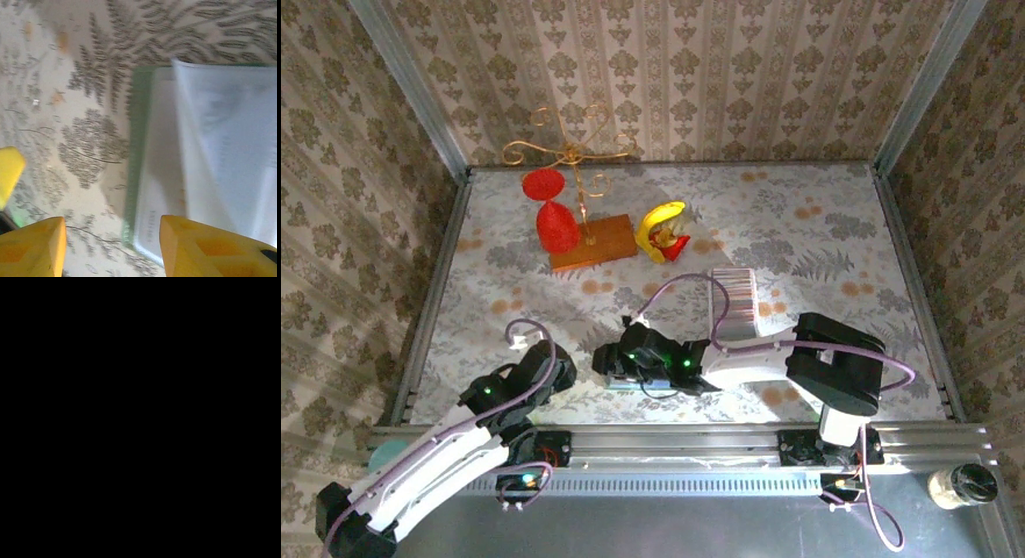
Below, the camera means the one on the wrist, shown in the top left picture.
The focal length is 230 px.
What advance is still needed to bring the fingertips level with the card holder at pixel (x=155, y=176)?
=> Approximately 1.4 in.
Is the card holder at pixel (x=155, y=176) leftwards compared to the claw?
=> Nope
